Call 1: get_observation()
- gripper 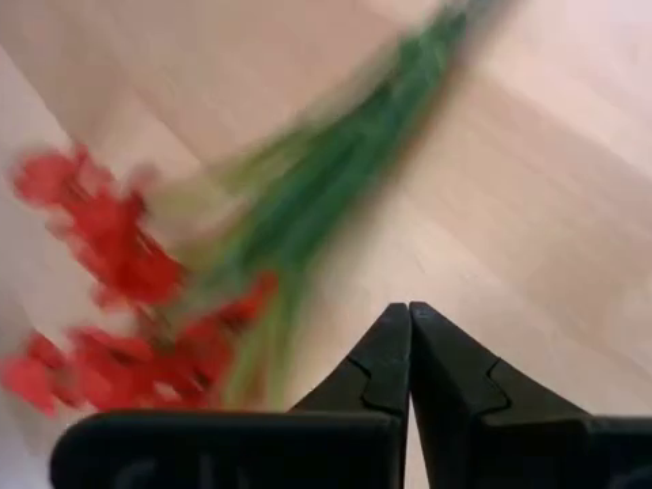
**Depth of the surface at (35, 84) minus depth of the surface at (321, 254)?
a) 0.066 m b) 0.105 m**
b)

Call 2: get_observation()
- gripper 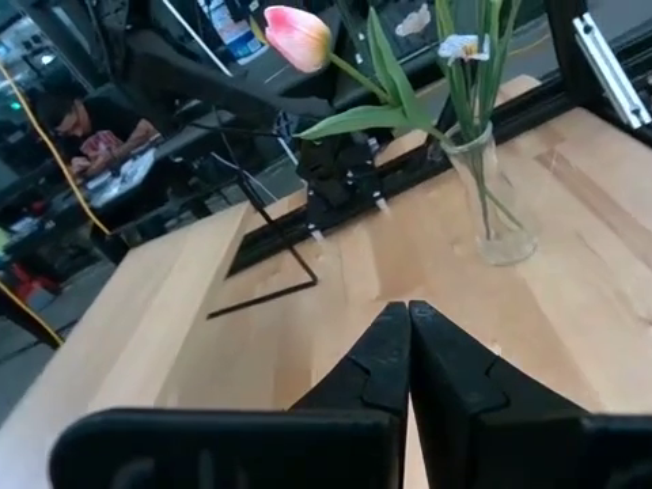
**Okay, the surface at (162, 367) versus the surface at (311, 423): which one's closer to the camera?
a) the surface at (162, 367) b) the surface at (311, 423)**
b)

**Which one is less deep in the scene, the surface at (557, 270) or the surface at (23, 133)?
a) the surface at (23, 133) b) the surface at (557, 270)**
b)

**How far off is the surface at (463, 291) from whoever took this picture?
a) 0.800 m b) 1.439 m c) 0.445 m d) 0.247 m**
c)

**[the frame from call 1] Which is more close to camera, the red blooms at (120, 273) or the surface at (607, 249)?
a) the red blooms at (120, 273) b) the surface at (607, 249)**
b)

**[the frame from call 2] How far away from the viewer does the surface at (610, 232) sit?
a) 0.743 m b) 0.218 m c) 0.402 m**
c)

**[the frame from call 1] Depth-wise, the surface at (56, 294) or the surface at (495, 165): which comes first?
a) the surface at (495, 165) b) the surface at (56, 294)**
a)

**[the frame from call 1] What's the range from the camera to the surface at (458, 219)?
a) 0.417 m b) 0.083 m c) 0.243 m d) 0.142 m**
d)

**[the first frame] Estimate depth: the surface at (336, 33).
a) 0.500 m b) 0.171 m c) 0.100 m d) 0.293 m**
b)

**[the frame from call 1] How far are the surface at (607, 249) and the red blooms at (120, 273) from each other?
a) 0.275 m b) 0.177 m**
b)

